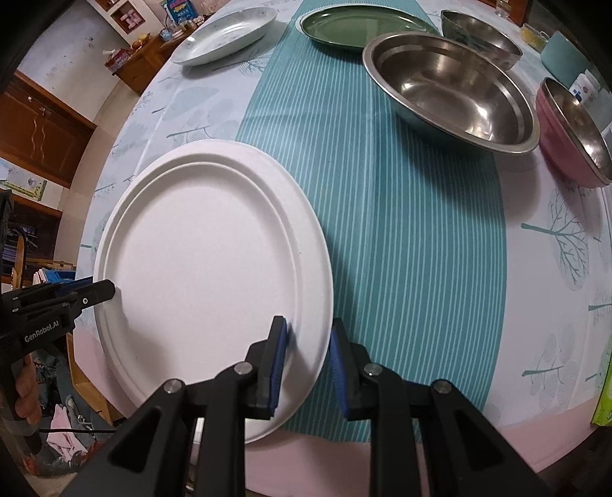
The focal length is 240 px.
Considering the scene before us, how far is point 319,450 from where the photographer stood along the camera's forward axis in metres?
0.130

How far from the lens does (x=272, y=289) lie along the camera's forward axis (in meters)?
0.134

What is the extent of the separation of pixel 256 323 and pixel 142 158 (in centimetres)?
23.9

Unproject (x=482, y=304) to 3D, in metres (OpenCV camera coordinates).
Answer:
(0.119, 0.028, 0.125)

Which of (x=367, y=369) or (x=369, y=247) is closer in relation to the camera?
(x=367, y=369)

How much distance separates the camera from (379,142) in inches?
6.05

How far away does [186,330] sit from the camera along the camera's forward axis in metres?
0.145

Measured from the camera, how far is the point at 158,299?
0.154 m

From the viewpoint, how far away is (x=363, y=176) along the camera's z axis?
15.2cm

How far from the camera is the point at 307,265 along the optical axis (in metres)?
0.123

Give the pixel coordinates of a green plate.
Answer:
[359, 25]

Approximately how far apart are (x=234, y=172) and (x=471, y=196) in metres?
0.167

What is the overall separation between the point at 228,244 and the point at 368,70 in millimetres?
158

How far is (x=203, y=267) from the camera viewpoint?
14.7 centimetres

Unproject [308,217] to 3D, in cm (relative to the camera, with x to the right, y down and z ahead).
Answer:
(0.1, -2.5, 12.7)

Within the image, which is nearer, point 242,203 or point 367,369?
point 367,369

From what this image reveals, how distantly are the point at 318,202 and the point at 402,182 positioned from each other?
0.061 m

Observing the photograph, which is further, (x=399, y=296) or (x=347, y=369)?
(x=399, y=296)
